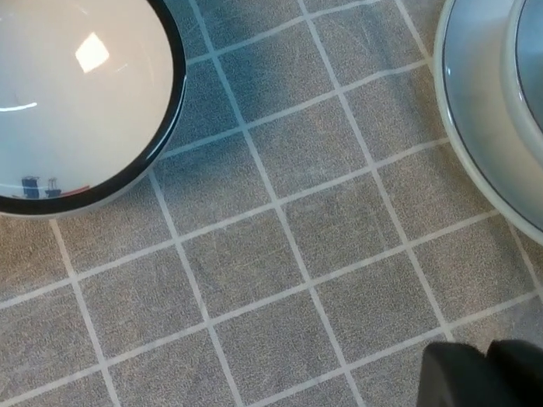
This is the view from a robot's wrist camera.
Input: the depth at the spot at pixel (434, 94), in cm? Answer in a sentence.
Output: That's 34.3 cm.
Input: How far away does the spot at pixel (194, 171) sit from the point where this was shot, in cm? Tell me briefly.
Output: 31.6 cm or so.
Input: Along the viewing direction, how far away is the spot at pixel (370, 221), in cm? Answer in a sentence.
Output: I'd estimate 32.3 cm.
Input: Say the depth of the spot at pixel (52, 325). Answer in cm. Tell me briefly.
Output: About 28.9 cm.
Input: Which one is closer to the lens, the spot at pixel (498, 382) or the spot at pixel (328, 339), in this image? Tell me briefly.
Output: The spot at pixel (498, 382).
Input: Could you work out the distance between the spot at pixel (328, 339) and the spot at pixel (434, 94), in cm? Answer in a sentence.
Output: The distance is about 12.8 cm.
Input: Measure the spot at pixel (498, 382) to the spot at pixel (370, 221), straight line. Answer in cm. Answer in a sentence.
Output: I'd say 22.0 cm.
